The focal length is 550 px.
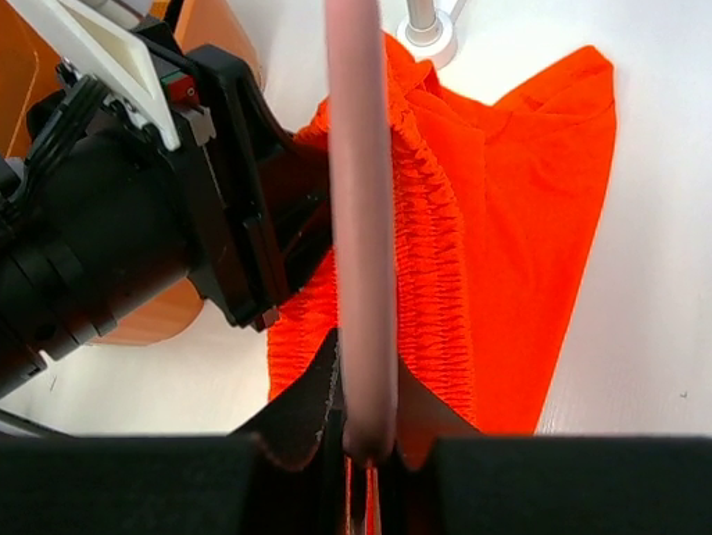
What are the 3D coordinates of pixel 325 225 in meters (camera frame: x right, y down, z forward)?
(-0.013, -0.018, 0.234)

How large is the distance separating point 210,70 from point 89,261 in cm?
6.8

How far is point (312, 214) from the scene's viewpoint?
22.3 cm

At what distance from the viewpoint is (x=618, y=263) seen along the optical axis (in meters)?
0.454

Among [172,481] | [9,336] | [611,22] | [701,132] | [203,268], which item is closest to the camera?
[172,481]

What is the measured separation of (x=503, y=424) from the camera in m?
0.434

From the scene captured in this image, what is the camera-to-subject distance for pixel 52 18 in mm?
132

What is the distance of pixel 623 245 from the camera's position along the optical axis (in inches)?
17.98

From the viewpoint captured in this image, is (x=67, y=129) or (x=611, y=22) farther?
(x=611, y=22)

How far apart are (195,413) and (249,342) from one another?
8.5 centimetres

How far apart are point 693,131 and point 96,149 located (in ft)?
1.584

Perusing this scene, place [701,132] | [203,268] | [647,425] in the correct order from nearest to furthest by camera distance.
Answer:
[203,268]
[647,425]
[701,132]

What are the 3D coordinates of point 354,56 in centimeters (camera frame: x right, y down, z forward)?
(0.0, -2.8, 7.2)

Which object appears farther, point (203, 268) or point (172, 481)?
point (203, 268)

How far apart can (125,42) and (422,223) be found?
128mm

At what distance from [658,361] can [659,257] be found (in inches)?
3.42

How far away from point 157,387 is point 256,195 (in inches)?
16.30

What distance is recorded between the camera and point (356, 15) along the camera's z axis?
72mm

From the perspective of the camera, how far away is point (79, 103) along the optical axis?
161 mm

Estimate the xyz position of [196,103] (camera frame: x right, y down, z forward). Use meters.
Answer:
(-0.046, -0.047, 0.158)

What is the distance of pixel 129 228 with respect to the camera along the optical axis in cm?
17.0

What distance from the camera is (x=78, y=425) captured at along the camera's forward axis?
1.796 feet

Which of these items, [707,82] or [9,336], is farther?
[707,82]
